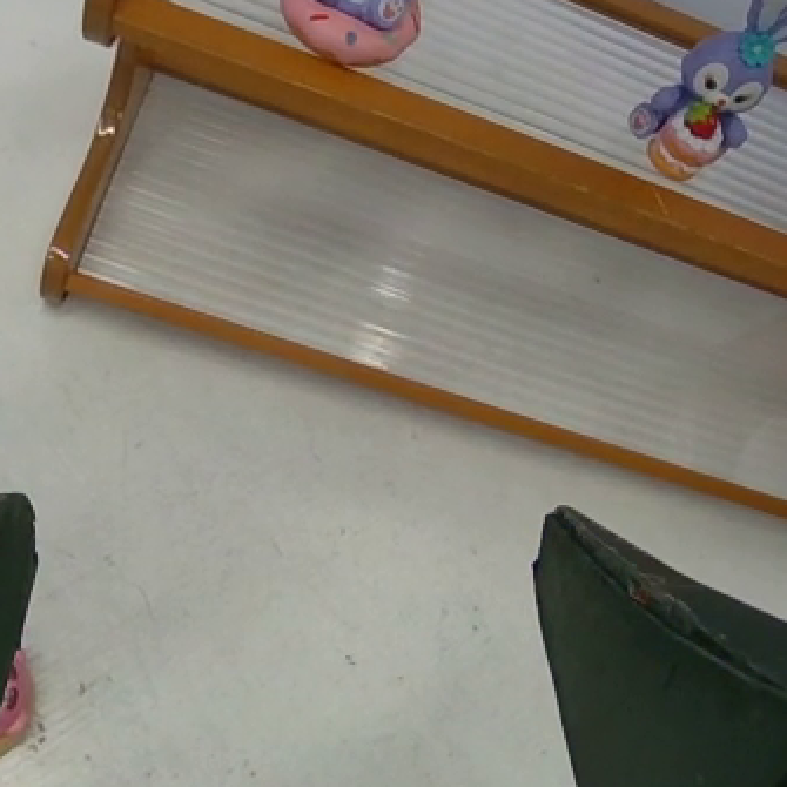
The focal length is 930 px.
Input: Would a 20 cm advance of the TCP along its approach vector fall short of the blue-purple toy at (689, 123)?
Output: Yes
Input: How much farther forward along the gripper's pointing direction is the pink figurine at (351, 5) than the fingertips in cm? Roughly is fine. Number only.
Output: 28
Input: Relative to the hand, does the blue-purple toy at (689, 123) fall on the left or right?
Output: right
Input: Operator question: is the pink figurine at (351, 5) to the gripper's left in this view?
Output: No
